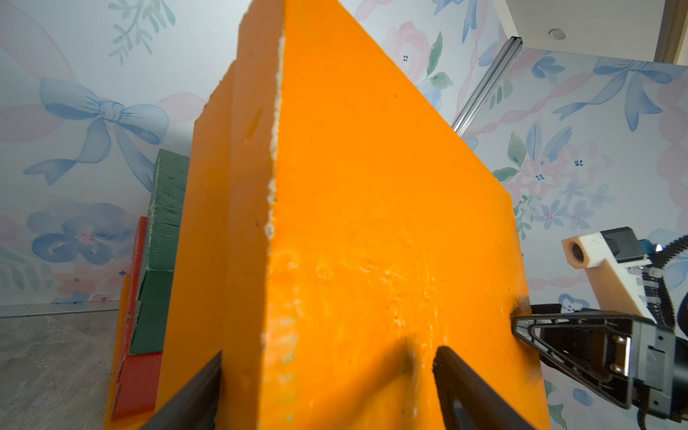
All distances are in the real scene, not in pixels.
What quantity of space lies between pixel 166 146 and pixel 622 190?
3.013ft

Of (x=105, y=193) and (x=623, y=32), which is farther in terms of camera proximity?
(x=623, y=32)

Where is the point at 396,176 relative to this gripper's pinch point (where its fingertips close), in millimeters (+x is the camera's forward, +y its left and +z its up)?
(7, -24, 67)

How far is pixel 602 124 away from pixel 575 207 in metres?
0.180

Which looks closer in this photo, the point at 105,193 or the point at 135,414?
the point at 135,414

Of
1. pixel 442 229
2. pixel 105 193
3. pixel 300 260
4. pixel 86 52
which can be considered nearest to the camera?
pixel 300 260

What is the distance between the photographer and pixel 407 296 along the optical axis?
0.311 feet

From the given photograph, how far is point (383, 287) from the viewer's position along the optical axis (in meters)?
0.083

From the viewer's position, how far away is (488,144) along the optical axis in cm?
70.4

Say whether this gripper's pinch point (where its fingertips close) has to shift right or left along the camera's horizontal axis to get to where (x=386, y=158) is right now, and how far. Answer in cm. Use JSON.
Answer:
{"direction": "right", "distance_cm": 1.9}

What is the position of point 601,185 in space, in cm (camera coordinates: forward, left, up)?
(53.8, -58.5, 7.1)

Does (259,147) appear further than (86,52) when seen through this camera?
No

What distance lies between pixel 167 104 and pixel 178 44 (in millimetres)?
88

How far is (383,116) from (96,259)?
606 mm

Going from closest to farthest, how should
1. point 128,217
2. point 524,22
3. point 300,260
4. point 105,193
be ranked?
point 300,260
point 105,193
point 128,217
point 524,22

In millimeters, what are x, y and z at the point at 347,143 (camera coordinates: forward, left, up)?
(80, -3, 24)

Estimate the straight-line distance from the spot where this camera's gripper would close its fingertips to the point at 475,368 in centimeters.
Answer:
10.5

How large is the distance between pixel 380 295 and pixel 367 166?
0.043 metres

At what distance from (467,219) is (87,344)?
0.628m

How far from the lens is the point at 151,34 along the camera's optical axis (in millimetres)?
349

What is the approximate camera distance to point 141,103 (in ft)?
1.253

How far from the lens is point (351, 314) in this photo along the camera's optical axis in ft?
0.227

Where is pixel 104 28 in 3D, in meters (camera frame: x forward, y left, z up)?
(0.325, 0.316, 0.241)

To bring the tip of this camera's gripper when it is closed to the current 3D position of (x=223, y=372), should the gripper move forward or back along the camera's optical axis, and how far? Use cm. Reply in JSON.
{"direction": "back", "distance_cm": 2.3}

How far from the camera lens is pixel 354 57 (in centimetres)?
9.2

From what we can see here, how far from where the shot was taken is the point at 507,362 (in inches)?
7.81

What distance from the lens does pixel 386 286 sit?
0.085m
